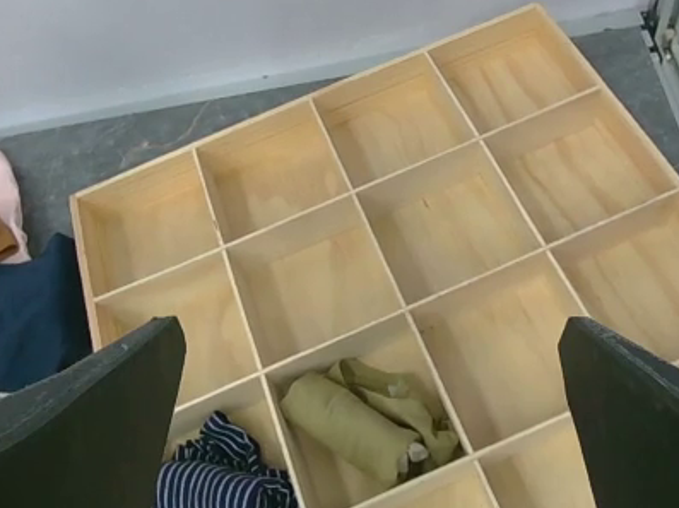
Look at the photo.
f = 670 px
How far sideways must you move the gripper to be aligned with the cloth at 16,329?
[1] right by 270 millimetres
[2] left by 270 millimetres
2
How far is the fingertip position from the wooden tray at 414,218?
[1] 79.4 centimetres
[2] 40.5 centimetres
2
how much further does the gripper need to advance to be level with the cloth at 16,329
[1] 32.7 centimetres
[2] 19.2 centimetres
2
